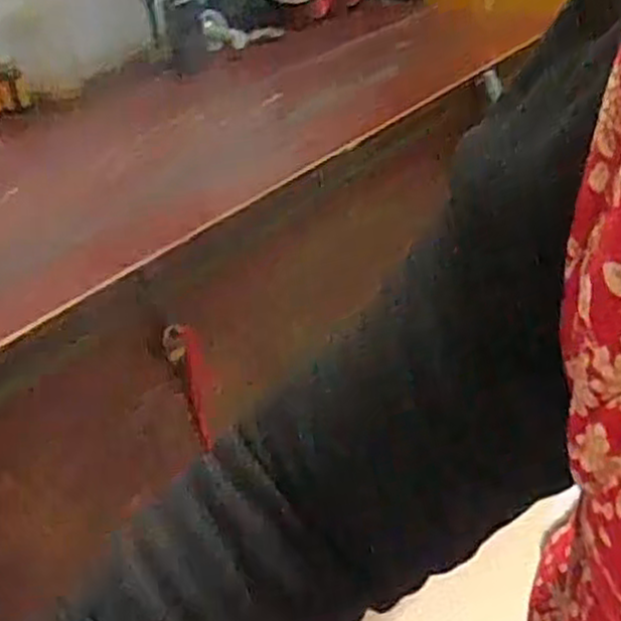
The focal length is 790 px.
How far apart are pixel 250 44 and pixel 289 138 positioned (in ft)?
1.100

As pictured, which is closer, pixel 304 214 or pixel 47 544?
pixel 47 544

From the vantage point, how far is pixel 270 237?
3.297ft

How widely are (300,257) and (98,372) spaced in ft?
0.979

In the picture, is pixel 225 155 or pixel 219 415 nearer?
pixel 219 415

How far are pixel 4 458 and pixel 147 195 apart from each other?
0.485 metres

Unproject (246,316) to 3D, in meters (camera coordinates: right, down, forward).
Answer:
(-0.083, 0.008, 1.012)

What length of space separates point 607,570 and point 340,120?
1236 millimetres

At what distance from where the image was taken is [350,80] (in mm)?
1395

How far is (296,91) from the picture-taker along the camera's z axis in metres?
1.363

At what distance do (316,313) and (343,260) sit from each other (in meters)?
0.083

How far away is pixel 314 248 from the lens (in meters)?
1.043

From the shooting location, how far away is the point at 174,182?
1.209 metres

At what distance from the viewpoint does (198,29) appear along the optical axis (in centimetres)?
141.5

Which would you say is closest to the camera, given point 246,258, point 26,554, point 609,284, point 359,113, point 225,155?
point 609,284

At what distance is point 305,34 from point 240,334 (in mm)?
896

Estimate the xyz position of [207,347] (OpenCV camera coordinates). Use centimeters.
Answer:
(-12.8, 4.6, 98.4)

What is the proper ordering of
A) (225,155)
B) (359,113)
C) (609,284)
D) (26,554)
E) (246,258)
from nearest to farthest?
(609,284), (26,554), (246,258), (225,155), (359,113)

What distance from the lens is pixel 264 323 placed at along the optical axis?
104.0 cm

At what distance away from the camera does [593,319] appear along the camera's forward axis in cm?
18.5

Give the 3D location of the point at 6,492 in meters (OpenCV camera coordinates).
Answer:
(-0.331, 0.198, 0.870)

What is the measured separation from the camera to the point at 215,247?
3.104ft
